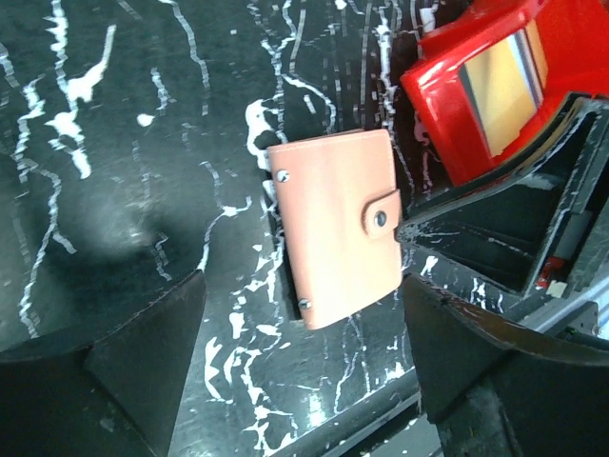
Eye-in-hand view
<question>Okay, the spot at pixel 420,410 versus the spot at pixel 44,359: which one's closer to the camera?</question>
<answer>the spot at pixel 44,359</answer>
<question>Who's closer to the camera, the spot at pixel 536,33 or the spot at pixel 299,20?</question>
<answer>the spot at pixel 299,20</answer>
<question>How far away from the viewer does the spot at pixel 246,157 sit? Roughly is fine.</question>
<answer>0.19 m</answer>
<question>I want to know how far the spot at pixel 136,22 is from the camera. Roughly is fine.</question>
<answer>0.16 m</answer>
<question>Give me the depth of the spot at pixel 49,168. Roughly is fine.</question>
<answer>0.15 m</answer>
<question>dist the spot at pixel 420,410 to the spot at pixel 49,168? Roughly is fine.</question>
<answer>0.29 m</answer>
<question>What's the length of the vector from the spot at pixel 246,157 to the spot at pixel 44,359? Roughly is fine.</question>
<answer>0.15 m</answer>
